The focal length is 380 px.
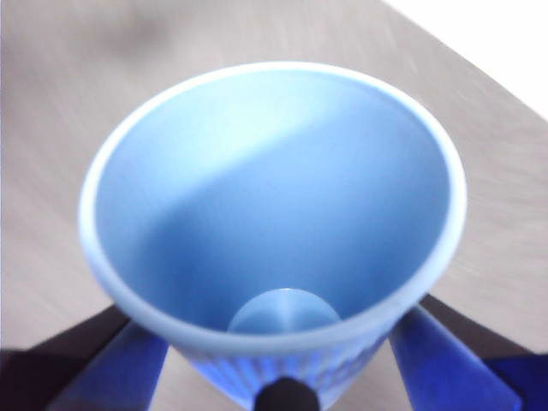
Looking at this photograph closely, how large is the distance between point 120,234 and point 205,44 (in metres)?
0.380

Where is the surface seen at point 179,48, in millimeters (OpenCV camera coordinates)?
(-105, -161, 401)

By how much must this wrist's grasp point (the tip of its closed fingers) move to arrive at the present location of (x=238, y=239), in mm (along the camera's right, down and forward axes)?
(-16, -13, 10)

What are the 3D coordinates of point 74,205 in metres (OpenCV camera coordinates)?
(-0.153, 0.001, 0.289)

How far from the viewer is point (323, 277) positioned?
0.157 metres

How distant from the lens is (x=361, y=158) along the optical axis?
112 mm

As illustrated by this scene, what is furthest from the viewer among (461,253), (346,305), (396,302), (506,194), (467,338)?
(506,194)

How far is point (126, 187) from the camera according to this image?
0.092 meters

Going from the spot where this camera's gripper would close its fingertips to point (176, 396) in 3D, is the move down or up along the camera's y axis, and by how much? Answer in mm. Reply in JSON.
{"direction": "down", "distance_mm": 100}

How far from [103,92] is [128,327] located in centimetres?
30.8

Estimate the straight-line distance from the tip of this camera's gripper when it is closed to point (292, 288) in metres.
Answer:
0.037

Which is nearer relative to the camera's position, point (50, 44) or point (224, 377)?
point (224, 377)

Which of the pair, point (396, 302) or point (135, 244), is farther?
point (135, 244)

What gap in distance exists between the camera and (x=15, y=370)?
0.058 meters

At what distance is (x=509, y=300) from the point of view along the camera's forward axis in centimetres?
40.7

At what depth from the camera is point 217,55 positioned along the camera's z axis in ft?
1.374

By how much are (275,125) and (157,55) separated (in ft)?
1.051

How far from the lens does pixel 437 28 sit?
62.8cm

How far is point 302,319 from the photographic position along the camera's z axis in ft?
0.528

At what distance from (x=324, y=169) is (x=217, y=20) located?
38.5 cm

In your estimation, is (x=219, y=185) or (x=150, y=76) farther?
(x=150, y=76)

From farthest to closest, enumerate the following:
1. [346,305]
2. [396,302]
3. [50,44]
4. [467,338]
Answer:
[50,44]
[346,305]
[467,338]
[396,302]

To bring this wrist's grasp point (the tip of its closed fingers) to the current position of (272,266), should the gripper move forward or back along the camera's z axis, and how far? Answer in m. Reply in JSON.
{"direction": "forward", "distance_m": 0.027}

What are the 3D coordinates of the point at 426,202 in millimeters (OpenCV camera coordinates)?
(33, 0, 89)

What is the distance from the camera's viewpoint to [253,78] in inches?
4.22

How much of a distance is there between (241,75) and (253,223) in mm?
55

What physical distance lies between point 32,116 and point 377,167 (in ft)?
1.003
